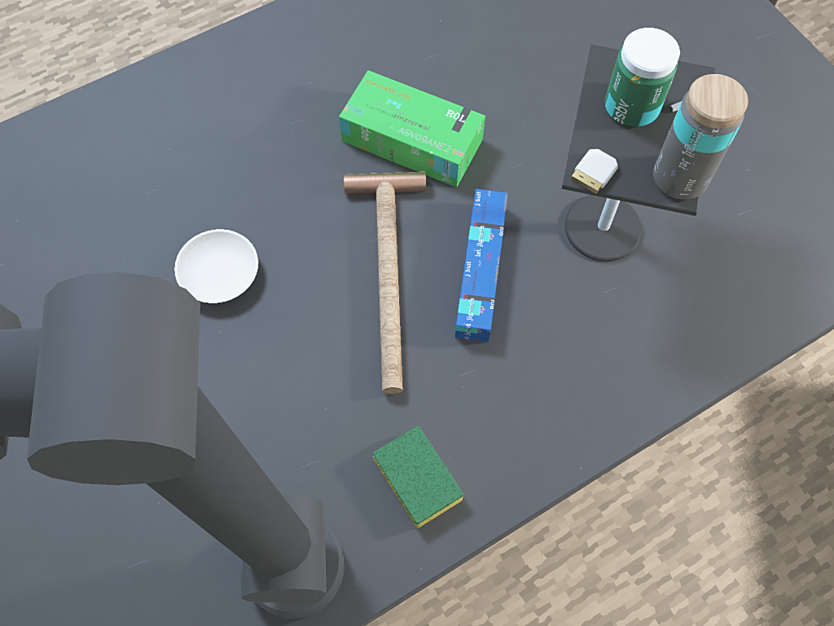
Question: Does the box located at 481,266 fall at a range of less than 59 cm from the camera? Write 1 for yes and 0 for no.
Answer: 0

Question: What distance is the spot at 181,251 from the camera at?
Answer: 120.2 cm

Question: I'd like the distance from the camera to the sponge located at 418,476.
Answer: 107.7 cm

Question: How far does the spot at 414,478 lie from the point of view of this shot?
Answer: 107.6 cm

